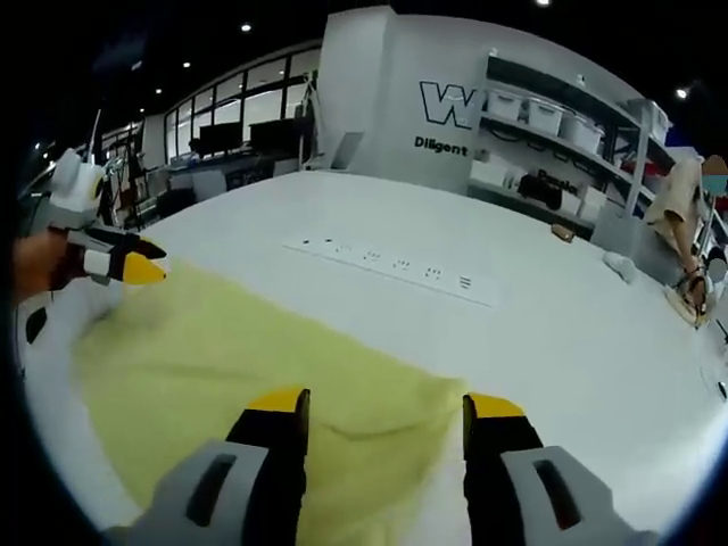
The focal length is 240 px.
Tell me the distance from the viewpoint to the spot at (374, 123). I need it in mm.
1967 millimetres
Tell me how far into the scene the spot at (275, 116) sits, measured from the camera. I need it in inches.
109.2 inches
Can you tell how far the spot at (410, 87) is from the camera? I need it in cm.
178.9 centimetres
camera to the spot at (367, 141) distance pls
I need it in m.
2.106 metres
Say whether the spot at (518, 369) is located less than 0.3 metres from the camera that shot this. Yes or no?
Yes
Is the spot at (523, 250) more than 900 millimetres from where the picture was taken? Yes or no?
No
